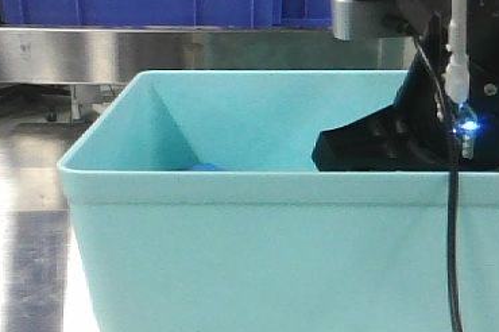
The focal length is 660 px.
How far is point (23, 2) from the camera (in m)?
0.781
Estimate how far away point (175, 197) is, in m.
0.280
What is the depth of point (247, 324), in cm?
30.8
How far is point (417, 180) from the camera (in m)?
0.271
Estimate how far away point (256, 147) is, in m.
0.508
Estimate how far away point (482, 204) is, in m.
0.277
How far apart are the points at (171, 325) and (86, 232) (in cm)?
5.9
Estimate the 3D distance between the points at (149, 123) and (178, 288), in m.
0.232
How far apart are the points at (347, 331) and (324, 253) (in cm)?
4.1
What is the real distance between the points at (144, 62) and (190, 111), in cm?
24.7
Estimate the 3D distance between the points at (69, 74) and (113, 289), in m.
0.489
